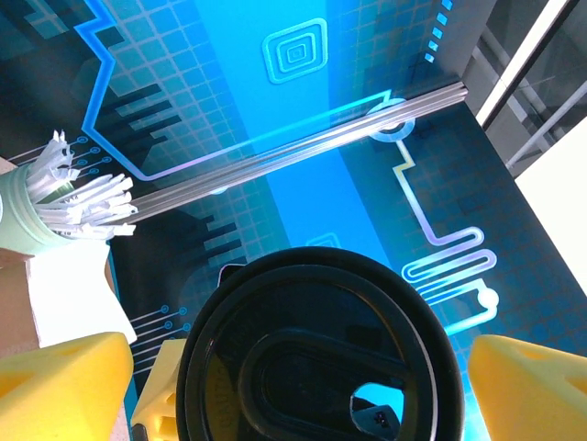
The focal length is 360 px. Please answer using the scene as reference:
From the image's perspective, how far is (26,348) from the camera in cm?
45.9

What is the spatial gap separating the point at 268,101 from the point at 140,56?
0.846ft

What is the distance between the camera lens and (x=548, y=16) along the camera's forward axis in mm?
2028

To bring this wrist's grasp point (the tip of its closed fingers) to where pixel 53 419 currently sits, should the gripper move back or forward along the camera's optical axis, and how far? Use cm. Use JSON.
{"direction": "back", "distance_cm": 2.6}

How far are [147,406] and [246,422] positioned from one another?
0.163ft

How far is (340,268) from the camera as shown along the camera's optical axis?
109 mm

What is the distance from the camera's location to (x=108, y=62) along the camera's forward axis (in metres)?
0.52

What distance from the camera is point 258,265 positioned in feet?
0.36

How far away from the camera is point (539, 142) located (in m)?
2.69

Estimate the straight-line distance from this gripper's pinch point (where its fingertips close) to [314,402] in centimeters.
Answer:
1.7

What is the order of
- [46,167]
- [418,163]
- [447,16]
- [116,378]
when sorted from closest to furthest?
[116,378] → [46,167] → [447,16] → [418,163]

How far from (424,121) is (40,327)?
876 mm

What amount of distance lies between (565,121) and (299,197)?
98.68 inches

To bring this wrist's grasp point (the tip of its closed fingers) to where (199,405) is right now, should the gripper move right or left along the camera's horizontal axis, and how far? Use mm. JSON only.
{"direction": "left", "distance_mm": 28}

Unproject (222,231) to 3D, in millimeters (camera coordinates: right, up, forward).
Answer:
(-169, -26, 852)

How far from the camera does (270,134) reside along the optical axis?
32.06 inches

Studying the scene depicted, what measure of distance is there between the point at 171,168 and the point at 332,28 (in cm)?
44.6

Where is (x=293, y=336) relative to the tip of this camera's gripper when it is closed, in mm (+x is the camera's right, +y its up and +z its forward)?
(-1, 2, 7)

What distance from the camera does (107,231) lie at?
1.512ft

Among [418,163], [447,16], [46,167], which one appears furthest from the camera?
[418,163]

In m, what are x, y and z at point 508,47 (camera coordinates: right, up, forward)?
(1.575, 1.262, 2.584)

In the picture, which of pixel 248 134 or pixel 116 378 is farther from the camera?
pixel 248 134

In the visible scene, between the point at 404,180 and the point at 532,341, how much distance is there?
16.80 inches

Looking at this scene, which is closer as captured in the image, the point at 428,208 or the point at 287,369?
the point at 287,369

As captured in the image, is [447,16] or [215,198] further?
[215,198]

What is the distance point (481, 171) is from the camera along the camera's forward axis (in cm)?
84.0

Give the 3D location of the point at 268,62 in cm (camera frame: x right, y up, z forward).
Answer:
(-4.4, 27.5, 62.5)
